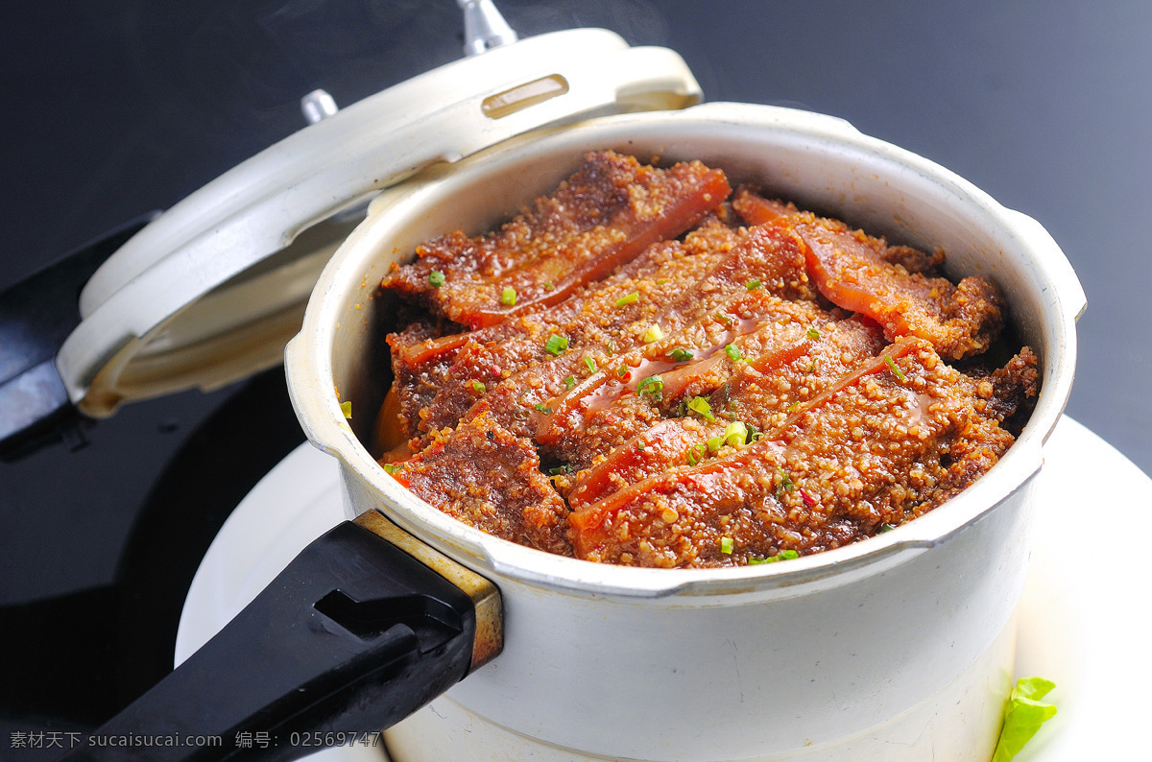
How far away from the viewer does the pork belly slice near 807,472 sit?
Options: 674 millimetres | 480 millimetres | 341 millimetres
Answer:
341 millimetres
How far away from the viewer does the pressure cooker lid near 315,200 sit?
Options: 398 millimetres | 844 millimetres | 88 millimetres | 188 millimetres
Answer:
398 millimetres
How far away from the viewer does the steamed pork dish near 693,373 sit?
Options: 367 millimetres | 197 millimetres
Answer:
367 millimetres
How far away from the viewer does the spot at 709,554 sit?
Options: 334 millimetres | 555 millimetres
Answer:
334 millimetres
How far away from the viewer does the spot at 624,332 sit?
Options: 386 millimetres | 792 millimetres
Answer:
386 millimetres
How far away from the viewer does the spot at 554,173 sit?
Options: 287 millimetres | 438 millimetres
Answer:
438 millimetres
